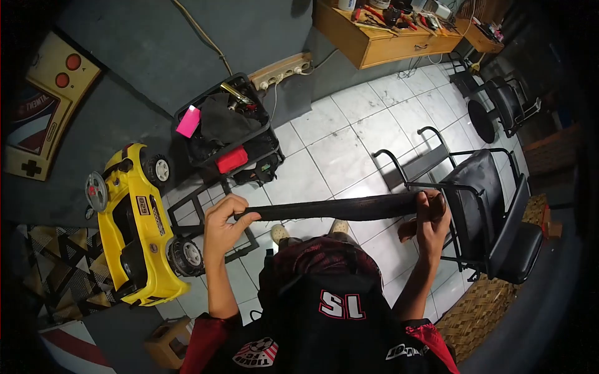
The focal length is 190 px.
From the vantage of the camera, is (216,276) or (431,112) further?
(431,112)

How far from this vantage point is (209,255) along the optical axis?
0.289 m

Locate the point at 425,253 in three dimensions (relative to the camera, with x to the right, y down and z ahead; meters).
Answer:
(0.219, 0.105, 0.256)

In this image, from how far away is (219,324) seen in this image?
26.7 centimetres

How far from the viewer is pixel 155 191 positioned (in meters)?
0.626

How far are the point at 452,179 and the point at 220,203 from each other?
946mm

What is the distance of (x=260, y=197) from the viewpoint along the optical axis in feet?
4.425

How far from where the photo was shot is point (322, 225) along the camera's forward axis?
4.037 feet

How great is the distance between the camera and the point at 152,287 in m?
0.438

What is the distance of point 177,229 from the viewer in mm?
1295

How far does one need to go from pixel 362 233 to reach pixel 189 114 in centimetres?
118.4

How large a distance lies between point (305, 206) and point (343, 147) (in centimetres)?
111.1

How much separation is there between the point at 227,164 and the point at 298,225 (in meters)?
0.624

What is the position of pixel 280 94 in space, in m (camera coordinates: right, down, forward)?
(-0.085, -0.549, 0.980)

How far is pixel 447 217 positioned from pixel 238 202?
0.338 m

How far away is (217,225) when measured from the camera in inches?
10.93

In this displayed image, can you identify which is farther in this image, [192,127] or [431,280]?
[192,127]

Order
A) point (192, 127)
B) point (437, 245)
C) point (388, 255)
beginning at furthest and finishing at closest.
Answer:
point (388, 255)
point (192, 127)
point (437, 245)

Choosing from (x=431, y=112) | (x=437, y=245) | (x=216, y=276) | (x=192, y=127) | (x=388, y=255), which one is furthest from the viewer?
(x=431, y=112)

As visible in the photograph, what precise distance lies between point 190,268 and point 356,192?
1.080 m

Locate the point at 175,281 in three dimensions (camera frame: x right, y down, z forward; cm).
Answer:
(-41.6, 31.3, 51.4)

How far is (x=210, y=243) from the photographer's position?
28.3cm

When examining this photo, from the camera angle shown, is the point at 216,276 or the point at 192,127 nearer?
the point at 216,276
